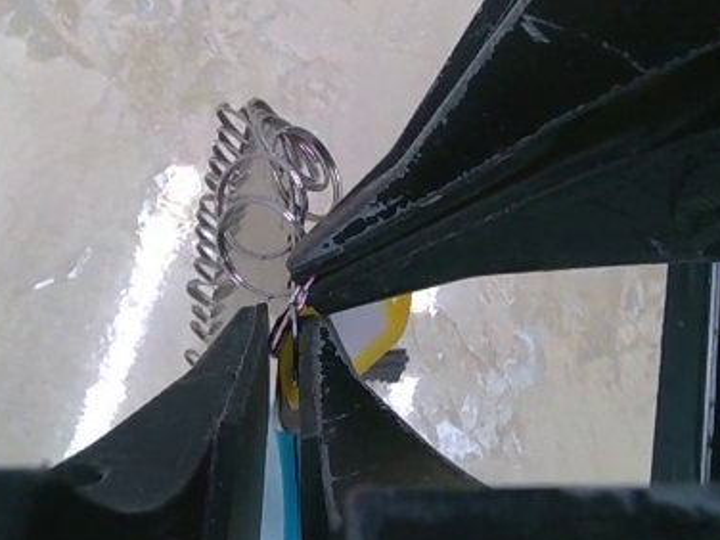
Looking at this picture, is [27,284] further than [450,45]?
No

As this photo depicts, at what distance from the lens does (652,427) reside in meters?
0.414

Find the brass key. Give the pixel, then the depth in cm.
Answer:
[383, 320], 16.3 cm

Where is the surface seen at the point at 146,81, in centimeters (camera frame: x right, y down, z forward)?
(-11.5, -10.2, 39.2)

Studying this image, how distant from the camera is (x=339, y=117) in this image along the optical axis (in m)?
0.414

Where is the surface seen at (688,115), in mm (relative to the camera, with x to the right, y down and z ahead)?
(34, -16, 78)

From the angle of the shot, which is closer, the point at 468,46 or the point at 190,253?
the point at 468,46

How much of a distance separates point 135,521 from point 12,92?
1.262ft

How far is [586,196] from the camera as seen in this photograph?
0.092 metres

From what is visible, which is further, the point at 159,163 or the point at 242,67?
the point at 242,67

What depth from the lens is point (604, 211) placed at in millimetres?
93

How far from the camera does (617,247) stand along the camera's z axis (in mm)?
96

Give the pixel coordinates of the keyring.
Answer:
(253, 200)

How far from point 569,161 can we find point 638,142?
10mm

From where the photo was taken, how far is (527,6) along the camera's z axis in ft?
0.268

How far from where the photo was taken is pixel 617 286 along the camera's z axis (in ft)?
1.415

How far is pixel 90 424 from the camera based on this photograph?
1.123ft

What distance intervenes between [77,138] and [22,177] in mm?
34

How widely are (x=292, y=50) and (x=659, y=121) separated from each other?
36.1cm
